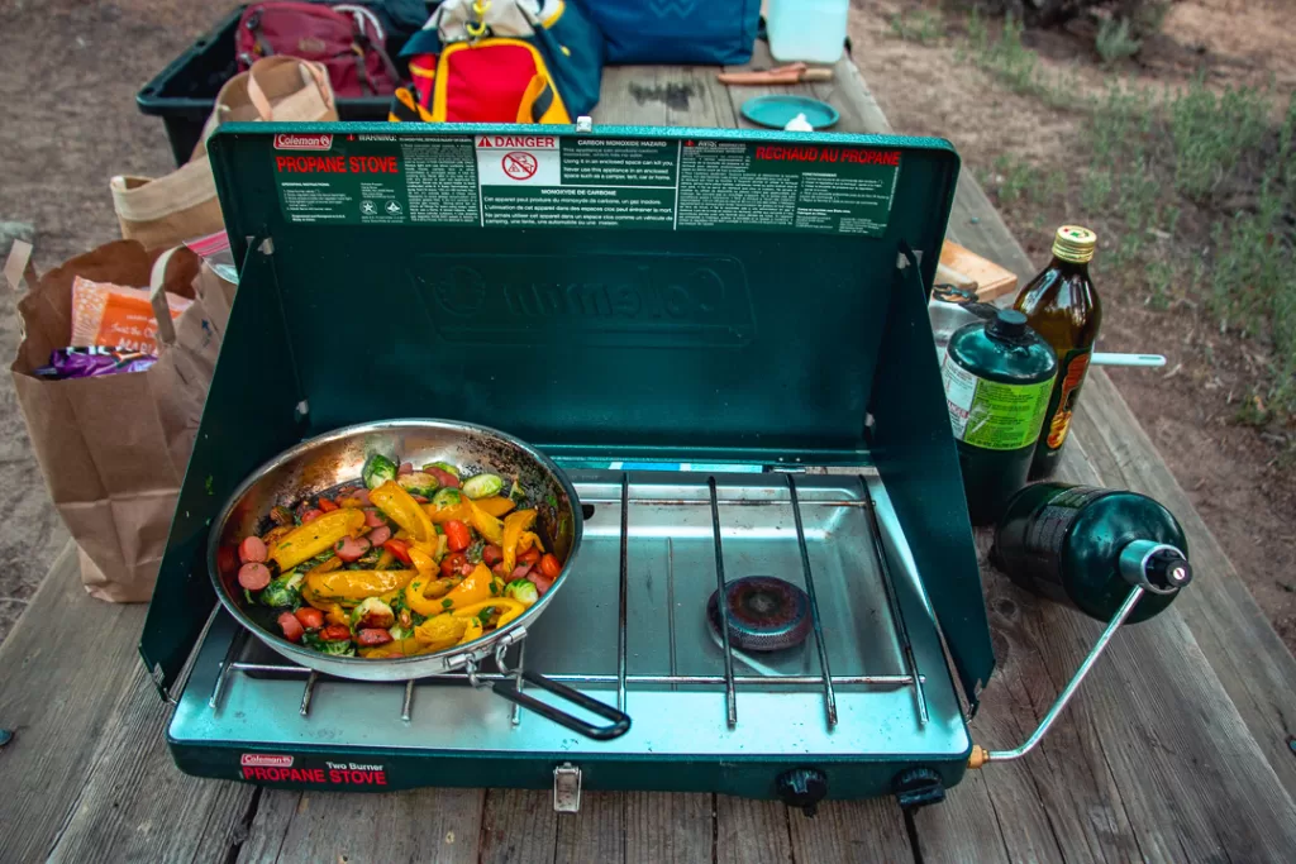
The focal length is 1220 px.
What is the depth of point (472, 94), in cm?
165.8
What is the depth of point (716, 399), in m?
1.071
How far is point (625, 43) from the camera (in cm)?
188.6
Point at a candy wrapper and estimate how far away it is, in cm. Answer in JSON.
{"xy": [93, 363], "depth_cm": 106.6}
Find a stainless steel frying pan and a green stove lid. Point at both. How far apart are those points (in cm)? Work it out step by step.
Stainless steel frying pan: pixel (414, 447), depth ≈ 104.5 cm
Green stove lid: pixel (587, 318), depth ≈ 102.8 cm
Gap in the image plane ≈ 18.5 cm
Depth gap = 104.5 - 102.8 = 1.7 cm
Total distance = √(gap in the image plane² + depth gap²) = √(18.5² + 1.7²) = 18.6 cm
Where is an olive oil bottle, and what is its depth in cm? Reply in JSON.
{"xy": [1065, 332], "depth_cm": 107.1}
